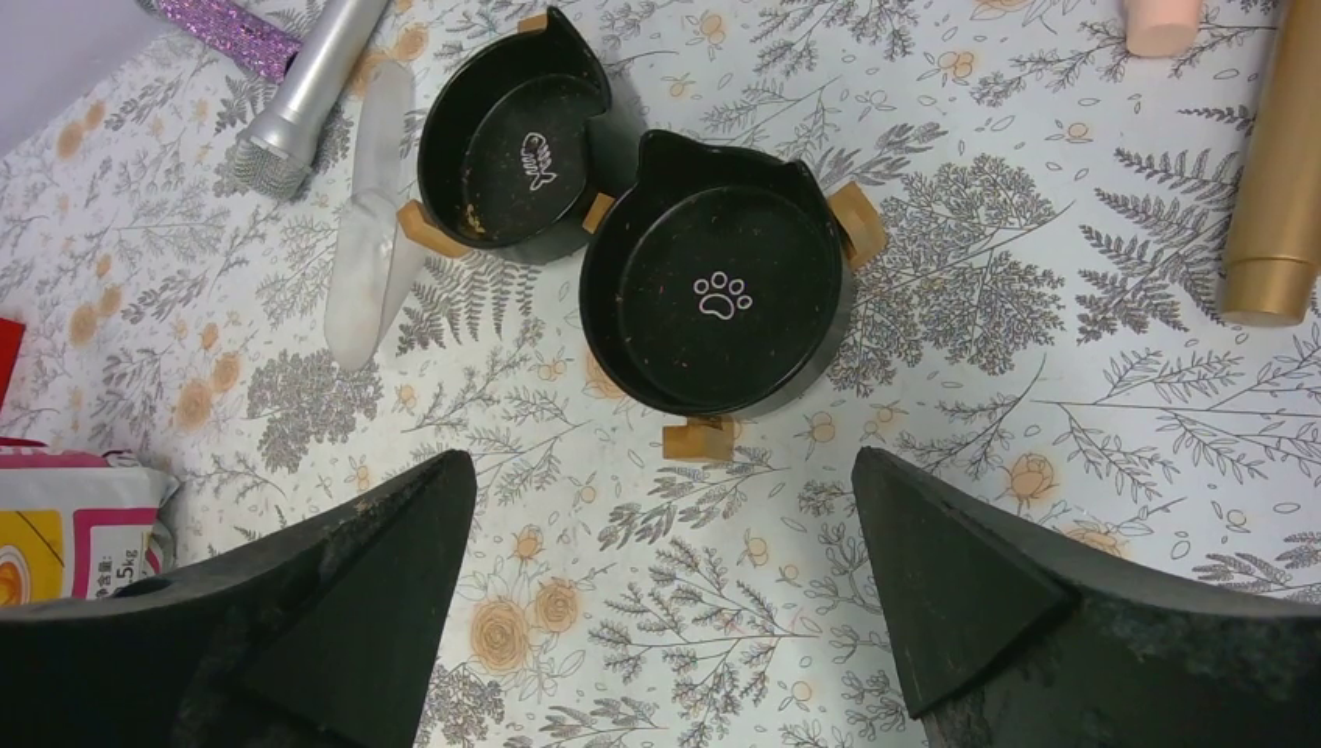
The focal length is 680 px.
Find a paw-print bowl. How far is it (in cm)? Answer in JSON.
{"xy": [717, 279], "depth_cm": 34.0}
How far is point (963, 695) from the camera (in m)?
0.10
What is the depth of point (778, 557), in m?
0.33
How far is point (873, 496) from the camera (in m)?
0.14
